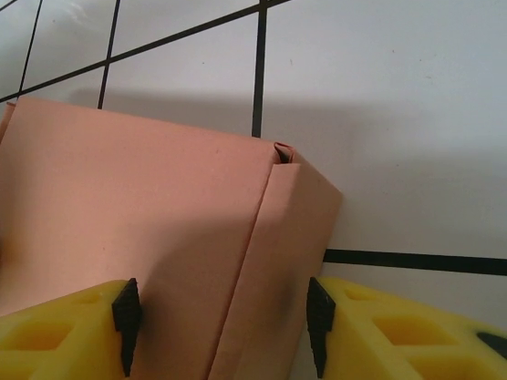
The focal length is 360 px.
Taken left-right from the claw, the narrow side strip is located 1.4 cm to the right.
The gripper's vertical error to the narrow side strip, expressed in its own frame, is 1.7 cm up.
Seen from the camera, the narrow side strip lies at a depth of 8.6 cm.
